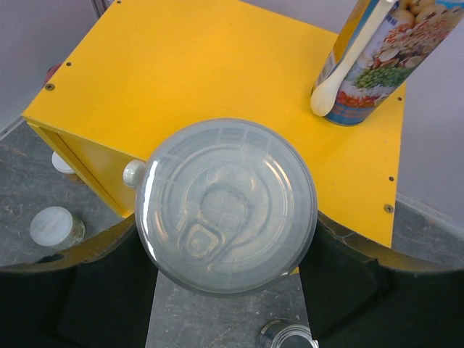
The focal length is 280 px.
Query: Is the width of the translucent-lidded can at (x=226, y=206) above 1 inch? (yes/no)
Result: Yes
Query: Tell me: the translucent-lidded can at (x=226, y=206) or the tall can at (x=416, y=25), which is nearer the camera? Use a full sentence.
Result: Between the translucent-lidded can at (x=226, y=206) and the tall can at (x=416, y=25), the one more in the foreground is the translucent-lidded can.
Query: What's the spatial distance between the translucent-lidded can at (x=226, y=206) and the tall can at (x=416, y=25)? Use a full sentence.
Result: Between the translucent-lidded can at (x=226, y=206) and the tall can at (x=416, y=25), the distance is 17.8 centimetres.
